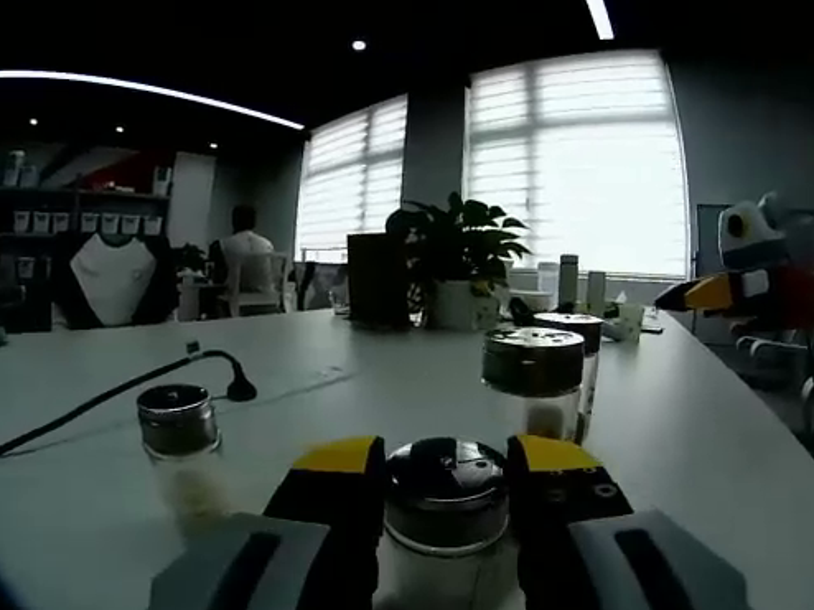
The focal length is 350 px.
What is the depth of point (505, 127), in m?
2.591
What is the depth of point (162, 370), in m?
0.250
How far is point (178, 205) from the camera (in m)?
3.569
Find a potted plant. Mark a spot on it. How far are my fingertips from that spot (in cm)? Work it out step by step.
Where the fingertips would meet: pixel (442, 419), depth ≈ 12.4 cm
Potted plant: pixel (462, 248), depth ≈ 90.5 cm
Ahead = object depth − fingertip depth = 90.5 − 12.4 = 78.1 cm
Right of the fingertips ≈ 3.8 cm
Down from the fingertips ≈ -15.0 cm
Straight-line distance = √(ahead² + right² + down²) = √(78.1² + 3.8² + (-15.0)²) = 79.6 cm
